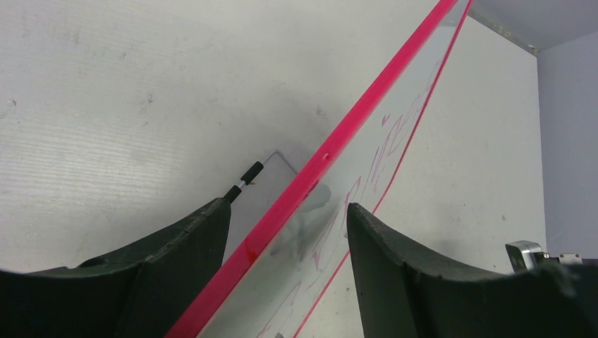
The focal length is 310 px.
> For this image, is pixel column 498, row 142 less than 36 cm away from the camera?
no
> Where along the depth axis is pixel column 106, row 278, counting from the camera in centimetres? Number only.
5.7
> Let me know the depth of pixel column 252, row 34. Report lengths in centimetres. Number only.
34.3
